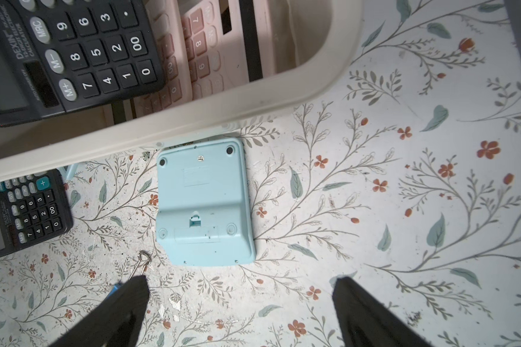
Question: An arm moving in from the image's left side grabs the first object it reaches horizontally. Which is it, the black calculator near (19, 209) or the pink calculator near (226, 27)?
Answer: the black calculator

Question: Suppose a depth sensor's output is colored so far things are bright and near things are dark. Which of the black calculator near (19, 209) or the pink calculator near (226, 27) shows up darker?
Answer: the pink calculator

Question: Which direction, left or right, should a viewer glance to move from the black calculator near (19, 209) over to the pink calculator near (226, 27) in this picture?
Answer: right

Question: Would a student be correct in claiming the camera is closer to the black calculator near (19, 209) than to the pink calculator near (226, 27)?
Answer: no

